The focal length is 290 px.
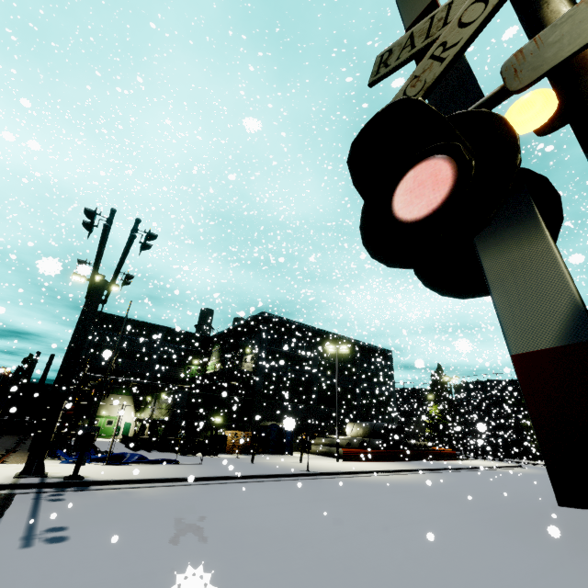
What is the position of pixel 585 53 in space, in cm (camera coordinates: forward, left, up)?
(114, -113, 93)

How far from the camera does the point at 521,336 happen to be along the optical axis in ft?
3.56

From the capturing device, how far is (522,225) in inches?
47.0

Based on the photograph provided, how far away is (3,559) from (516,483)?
2773cm

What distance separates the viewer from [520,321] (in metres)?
1.10

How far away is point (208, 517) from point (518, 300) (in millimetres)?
11007

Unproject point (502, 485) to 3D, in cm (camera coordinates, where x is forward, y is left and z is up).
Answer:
(1966, -1391, -1281)

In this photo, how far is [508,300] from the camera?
115cm

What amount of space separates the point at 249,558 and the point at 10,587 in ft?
13.6

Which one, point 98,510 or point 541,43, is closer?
point 541,43

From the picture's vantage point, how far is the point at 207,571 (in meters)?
5.77

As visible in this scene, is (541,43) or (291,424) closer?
(541,43)

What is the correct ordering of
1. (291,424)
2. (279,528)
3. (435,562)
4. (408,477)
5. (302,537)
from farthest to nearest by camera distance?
(408,477), (279,528), (302,537), (435,562), (291,424)

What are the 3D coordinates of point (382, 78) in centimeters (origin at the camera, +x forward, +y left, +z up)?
(218, -66, 160)

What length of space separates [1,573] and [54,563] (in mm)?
774

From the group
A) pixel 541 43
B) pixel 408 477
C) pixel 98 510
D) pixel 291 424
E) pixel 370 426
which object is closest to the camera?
pixel 541 43

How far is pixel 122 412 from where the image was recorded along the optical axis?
33.9 ft

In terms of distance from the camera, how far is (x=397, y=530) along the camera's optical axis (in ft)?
29.5

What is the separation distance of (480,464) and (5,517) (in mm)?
39290

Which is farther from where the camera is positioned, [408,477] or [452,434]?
[452,434]

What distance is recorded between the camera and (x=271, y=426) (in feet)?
97.7

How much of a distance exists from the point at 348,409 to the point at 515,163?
4185cm

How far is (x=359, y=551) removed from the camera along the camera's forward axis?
7.21m
